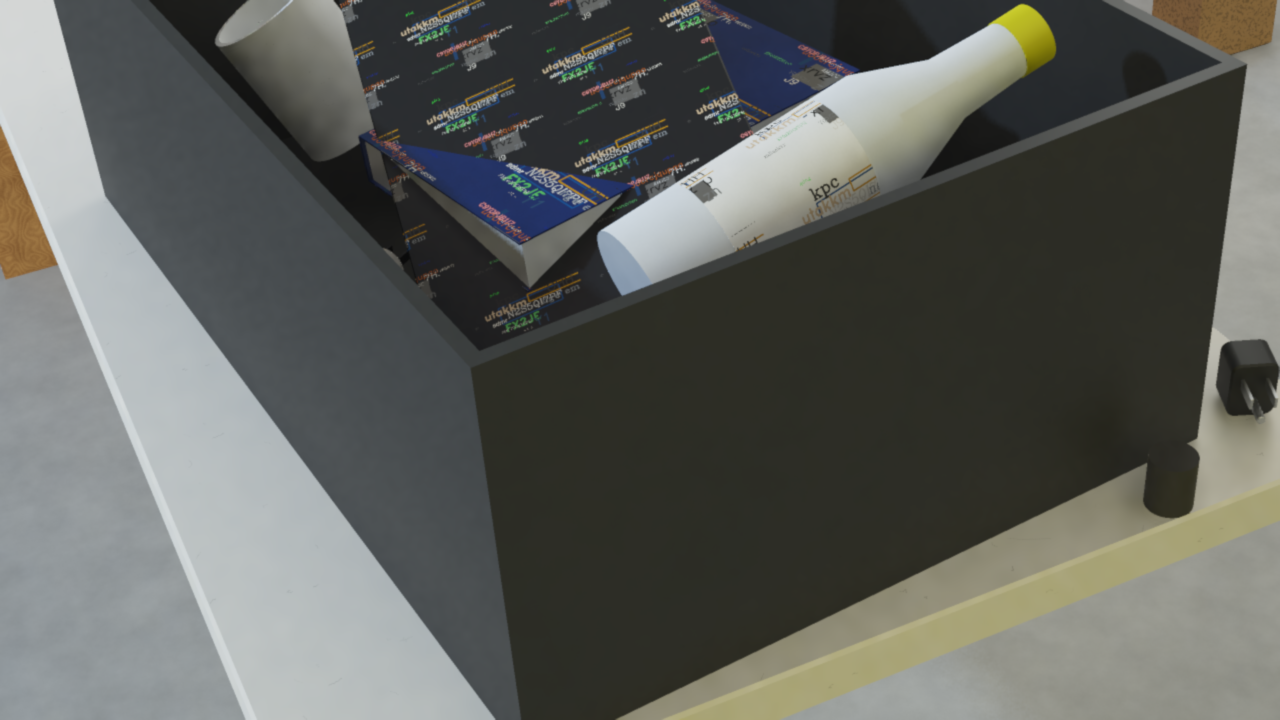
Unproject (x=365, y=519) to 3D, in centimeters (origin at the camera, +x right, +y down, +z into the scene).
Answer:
(-13.8, 8.0, 98.1)

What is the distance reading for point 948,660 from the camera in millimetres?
1757

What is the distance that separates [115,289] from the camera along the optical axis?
1.210 m

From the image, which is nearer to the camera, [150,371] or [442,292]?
[442,292]

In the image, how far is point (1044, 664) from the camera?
5.726 ft

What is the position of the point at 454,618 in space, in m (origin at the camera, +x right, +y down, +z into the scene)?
(-0.085, 0.119, 0.897)

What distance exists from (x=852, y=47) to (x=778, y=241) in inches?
15.77

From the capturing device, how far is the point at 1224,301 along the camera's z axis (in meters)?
2.173

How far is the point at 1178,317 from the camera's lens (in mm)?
965

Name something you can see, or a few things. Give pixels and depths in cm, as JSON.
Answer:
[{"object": "mug", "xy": [301, 70], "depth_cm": 117.4}, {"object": "bottle", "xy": [824, 154], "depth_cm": 86.8}]

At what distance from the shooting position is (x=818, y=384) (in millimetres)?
852

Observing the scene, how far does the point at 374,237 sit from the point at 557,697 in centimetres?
45.2

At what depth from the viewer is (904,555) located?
3.099 feet

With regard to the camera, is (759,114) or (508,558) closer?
(508,558)

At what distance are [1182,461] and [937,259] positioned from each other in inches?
7.95

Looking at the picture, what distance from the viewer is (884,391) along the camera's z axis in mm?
877

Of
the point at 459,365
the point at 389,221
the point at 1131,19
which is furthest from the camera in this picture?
the point at 389,221

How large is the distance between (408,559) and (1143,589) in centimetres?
106.0
